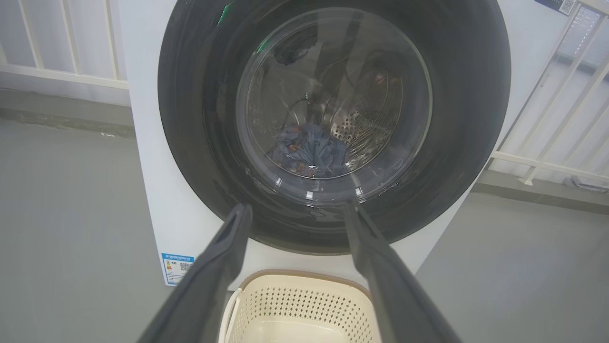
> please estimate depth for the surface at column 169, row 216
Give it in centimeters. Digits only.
41.6
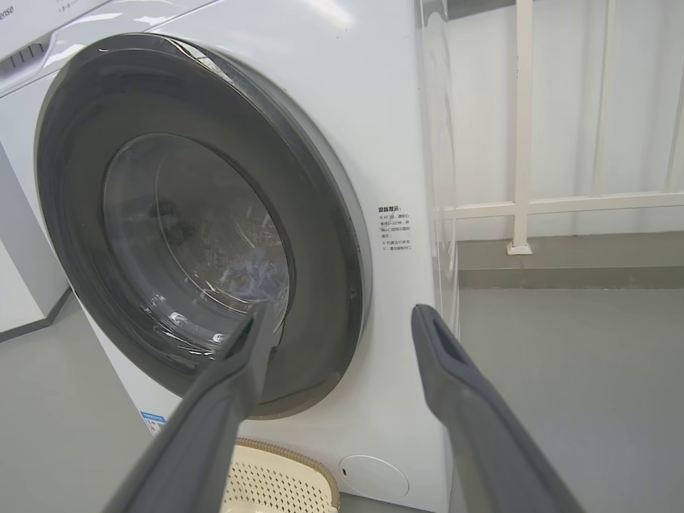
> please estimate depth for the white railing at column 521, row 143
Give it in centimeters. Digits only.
93.7
